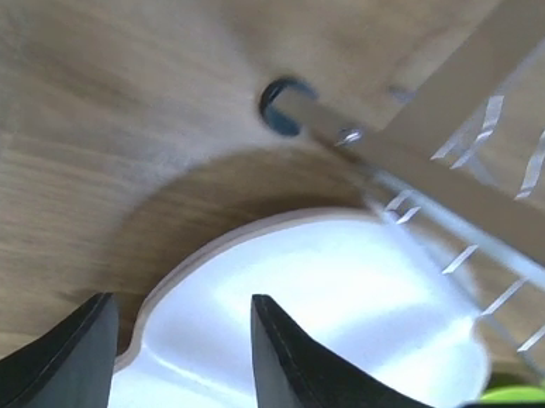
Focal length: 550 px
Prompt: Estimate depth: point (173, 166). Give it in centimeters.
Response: Its depth is about 22.3 centimeters.

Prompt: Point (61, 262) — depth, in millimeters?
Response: Point (61, 262) sits about 221 millimeters away.

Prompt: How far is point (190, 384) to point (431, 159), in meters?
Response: It's about 0.147 meters.

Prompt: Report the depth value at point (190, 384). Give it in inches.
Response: It's about 9.2 inches away.

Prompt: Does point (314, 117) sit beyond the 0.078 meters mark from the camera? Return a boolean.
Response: True

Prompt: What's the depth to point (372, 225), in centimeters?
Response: About 22.9 centimeters from the camera.

